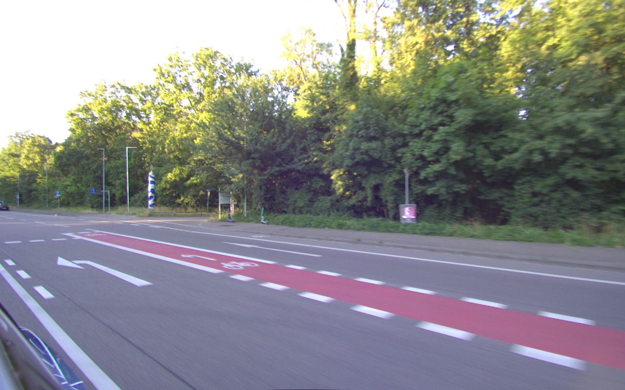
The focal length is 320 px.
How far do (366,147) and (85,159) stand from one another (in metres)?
46.6

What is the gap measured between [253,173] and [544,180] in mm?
17376

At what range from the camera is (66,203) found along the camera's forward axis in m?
60.1

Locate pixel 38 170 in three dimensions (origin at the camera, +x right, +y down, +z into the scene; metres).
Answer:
(-63.33, -5.46, 76.43)

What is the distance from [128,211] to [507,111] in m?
40.1

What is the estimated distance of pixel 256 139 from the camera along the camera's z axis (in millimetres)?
19933

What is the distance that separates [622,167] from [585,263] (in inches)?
222

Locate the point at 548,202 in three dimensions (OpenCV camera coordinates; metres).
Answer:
(9.24, 0.33, 12.44)

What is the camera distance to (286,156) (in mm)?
22903

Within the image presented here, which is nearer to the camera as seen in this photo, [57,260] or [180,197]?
[57,260]

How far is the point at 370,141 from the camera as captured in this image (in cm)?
1724

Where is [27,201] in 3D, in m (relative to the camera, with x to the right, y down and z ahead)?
(-67.59, 1.83, 78.41)

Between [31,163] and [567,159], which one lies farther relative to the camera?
[31,163]

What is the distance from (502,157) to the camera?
15.0 meters

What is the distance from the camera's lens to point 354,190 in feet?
60.9

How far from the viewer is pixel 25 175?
7998 cm

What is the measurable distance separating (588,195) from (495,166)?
3.25 metres

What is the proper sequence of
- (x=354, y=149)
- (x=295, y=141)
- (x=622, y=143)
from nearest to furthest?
(x=622, y=143) < (x=354, y=149) < (x=295, y=141)

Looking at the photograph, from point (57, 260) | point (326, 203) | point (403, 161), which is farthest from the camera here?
point (326, 203)

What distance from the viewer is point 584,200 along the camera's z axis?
12.1 m

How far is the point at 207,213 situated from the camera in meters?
38.1

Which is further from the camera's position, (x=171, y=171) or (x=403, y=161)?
(x=171, y=171)

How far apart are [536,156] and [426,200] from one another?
578 cm
